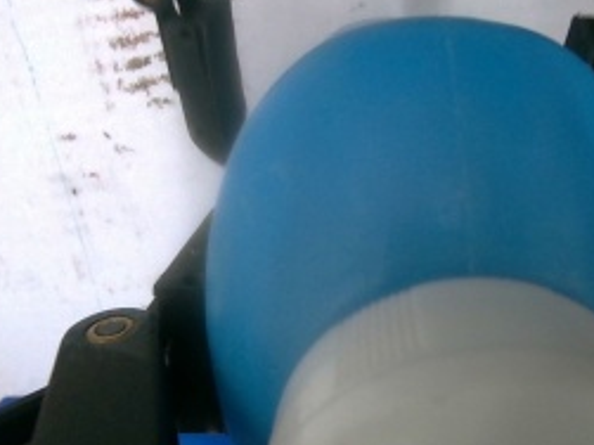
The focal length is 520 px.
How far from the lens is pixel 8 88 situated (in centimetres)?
29.5

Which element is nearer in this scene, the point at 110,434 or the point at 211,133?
the point at 110,434

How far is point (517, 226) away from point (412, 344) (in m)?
0.027

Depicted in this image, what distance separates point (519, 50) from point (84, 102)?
259 millimetres

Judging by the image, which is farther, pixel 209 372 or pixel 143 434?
pixel 209 372

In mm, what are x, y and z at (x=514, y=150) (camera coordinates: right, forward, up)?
(33, 76, 11)

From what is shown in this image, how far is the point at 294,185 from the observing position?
8.4 cm

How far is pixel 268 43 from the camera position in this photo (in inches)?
10.23

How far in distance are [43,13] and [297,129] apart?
0.811ft

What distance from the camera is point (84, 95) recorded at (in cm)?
28.8

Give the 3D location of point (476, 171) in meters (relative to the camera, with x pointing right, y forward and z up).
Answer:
(0.027, 0.075, 0.008)

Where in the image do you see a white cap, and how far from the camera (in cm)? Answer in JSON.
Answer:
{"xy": [491, 403], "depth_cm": 5.1}

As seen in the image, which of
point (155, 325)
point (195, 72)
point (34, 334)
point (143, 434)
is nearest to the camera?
point (143, 434)

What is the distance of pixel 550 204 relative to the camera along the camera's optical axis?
2.90 inches

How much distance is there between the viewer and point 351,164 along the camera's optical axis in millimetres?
80

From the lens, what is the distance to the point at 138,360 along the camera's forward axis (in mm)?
82

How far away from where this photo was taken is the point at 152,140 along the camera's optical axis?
0.290 meters

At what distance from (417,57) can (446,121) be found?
13 mm
